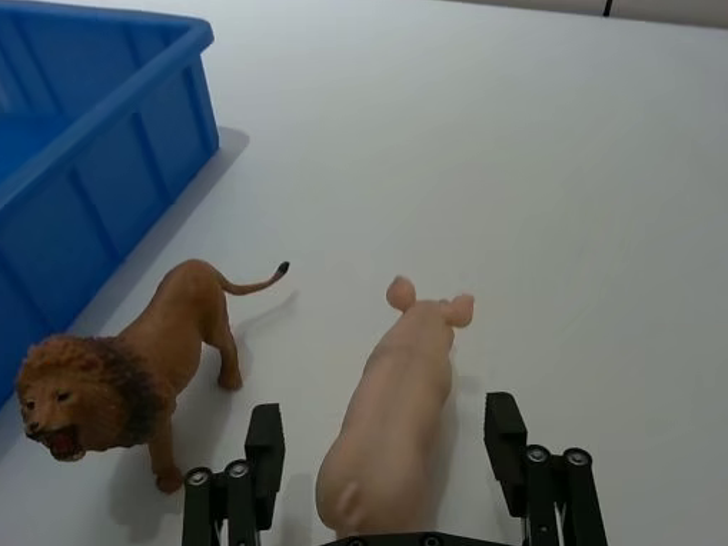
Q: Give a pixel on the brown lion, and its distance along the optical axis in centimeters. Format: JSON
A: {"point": [129, 375], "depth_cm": 15.6}
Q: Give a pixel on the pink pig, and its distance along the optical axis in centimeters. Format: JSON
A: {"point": [406, 375], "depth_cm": 17.5}
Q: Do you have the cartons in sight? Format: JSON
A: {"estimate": false}
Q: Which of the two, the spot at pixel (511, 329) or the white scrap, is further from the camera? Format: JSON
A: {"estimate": null}
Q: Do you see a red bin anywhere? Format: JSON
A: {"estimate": false}
